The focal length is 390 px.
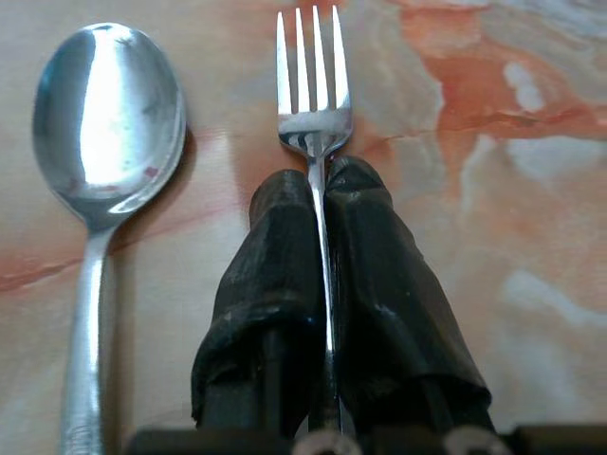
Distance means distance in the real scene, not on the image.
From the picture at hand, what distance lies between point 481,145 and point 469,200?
0.024 m

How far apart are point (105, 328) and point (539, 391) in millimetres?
101

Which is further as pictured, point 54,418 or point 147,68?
point 147,68

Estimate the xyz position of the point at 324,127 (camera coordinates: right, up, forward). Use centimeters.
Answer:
(0.8, 3.2, 12.6)

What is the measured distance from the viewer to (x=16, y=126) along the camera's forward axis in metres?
0.114

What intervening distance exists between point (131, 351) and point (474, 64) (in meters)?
0.150

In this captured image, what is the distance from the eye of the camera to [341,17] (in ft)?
0.486

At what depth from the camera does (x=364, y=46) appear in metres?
0.143

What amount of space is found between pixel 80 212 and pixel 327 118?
0.079 meters

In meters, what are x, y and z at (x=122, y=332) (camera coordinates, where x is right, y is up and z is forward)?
(-0.042, -0.025, 0.087)

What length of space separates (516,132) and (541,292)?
0.192 feet

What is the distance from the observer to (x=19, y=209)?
3.95 inches

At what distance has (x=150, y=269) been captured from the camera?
0.314 ft

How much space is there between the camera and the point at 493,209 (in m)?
0.112

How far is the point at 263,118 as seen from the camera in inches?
4.83

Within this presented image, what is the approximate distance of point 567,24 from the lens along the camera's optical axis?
0.155 meters

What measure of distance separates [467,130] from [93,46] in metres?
0.118

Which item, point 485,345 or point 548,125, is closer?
point 485,345

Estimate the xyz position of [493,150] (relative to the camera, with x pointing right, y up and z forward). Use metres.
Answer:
(0.063, 0.024, 0.123)

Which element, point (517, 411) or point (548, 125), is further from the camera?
point (548, 125)

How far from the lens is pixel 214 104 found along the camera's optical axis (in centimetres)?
12.3
